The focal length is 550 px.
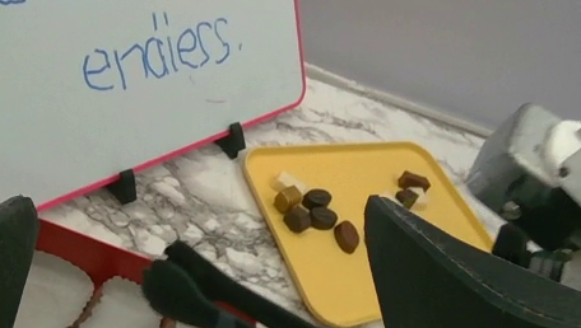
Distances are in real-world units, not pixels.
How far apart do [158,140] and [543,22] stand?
0.581 metres

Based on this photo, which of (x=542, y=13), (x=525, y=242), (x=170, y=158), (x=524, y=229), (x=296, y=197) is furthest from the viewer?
(x=542, y=13)

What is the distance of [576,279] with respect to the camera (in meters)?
0.188

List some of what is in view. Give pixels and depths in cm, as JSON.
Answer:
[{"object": "tray chocolate", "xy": [317, 209], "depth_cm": 61.0}]

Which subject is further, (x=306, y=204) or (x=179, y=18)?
(x=306, y=204)

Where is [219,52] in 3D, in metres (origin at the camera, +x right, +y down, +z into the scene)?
(-0.076, -0.119, 0.578)

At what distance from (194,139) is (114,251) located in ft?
0.596

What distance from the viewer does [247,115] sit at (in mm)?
624

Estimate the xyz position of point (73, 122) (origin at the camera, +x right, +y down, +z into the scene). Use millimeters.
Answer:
(-187, -35, 454)

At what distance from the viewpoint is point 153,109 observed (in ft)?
1.703

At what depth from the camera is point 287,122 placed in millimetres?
712

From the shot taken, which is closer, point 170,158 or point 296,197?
point 170,158

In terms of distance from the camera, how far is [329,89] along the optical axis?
80.5cm

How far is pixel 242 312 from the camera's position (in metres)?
0.314

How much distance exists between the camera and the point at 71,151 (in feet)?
1.502

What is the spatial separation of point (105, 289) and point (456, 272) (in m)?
0.385

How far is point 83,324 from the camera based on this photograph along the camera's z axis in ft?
1.341

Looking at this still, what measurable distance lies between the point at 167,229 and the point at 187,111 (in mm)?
122
